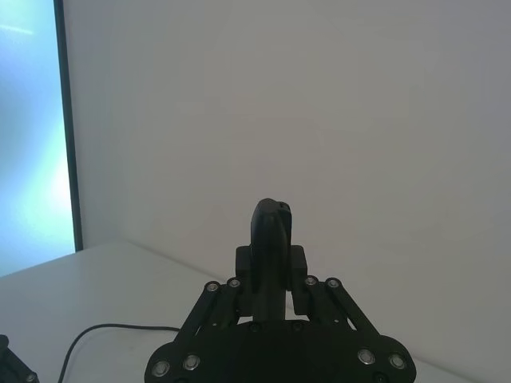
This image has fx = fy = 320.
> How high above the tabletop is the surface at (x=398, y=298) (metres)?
0.078 meters
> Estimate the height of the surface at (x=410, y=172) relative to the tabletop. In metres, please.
0.267 meters
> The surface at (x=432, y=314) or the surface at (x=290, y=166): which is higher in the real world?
the surface at (x=290, y=166)
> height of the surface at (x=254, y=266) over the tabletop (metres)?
0.274 meters
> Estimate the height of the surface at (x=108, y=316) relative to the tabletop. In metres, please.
0.000 meters
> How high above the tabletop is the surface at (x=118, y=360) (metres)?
0.000 meters
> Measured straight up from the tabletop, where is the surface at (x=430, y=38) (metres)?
0.435 meters
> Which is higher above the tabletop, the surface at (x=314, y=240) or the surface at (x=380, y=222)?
the surface at (x=380, y=222)
